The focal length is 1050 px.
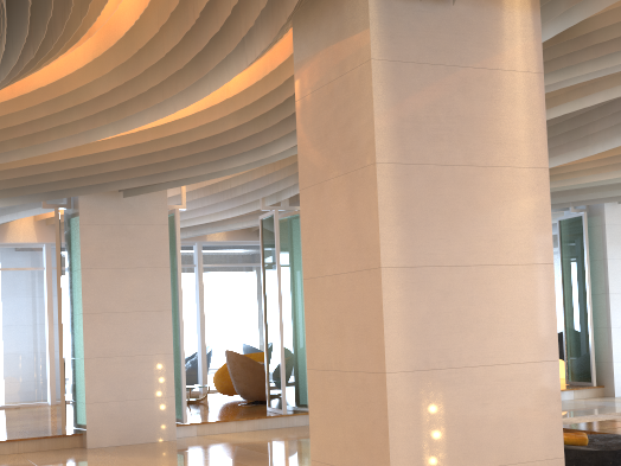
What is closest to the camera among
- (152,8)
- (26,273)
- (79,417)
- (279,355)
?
(152,8)

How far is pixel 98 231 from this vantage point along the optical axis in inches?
601

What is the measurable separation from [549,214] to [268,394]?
1110cm

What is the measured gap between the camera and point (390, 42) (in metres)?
6.39

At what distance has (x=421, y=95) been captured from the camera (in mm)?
6437

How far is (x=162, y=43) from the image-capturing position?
8629 millimetres

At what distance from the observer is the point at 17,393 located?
22051 mm

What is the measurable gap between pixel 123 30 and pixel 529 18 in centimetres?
340

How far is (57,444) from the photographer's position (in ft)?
49.5

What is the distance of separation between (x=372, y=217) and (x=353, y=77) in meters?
0.91

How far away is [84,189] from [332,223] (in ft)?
28.6

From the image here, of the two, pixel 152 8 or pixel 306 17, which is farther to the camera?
pixel 152 8

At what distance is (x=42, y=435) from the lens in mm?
15141

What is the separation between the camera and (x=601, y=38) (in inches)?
320

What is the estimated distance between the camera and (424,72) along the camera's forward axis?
646cm

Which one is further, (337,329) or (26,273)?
(26,273)

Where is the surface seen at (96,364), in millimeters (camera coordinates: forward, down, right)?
(15069, 1847, -2967)

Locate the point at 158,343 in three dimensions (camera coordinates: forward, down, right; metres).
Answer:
(15.41, 1.59, -2.17)

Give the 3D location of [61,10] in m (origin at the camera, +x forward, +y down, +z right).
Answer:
(7.92, -1.60, -1.78)

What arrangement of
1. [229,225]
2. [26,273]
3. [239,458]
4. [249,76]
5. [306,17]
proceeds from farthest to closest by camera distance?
[26,273]
[229,225]
[239,458]
[249,76]
[306,17]

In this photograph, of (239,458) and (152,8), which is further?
(239,458)

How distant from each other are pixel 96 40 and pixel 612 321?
1215 centimetres

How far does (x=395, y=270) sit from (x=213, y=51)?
2.89 meters
